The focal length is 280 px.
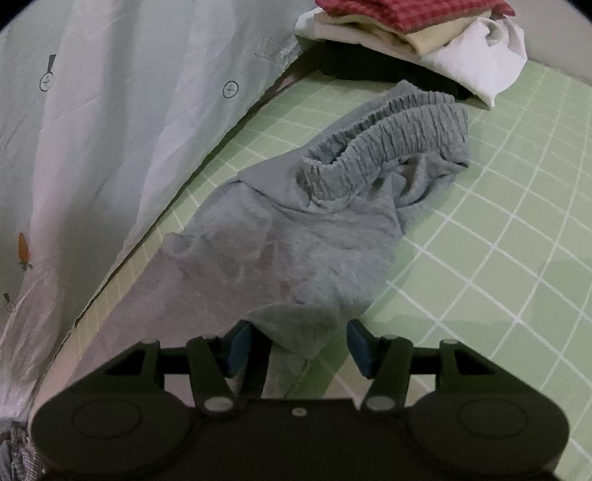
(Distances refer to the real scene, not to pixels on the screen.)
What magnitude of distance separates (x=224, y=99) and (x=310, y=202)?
0.772 ft

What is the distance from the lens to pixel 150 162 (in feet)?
1.06

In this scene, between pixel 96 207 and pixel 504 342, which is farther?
pixel 96 207

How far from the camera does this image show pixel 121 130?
0.882 ft

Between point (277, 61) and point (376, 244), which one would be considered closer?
point (376, 244)

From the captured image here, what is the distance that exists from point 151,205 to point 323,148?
289mm

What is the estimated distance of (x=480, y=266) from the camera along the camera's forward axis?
0.535 feet

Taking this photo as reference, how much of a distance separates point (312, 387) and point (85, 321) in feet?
1.42

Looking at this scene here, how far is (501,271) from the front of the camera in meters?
0.15

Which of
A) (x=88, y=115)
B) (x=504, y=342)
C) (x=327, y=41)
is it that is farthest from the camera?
(x=327, y=41)

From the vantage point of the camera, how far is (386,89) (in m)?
0.33

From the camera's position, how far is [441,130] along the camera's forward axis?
18.6 cm

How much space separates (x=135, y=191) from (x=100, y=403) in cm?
36.9

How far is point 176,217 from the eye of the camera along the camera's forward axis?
1.200 feet

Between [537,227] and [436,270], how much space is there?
0.313 ft

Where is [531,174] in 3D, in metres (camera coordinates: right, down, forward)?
(0.205, -0.075, 0.173)

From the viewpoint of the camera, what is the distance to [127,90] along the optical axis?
0.788 ft

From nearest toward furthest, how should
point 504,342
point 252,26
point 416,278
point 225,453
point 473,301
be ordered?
point 225,453, point 504,342, point 473,301, point 416,278, point 252,26

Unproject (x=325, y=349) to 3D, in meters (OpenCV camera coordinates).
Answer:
(0.016, 0.062, 0.178)

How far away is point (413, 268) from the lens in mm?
186

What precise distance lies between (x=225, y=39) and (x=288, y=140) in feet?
0.58

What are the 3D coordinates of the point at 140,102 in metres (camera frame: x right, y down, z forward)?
(-0.207, -0.198, 0.262)

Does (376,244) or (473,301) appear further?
(376,244)
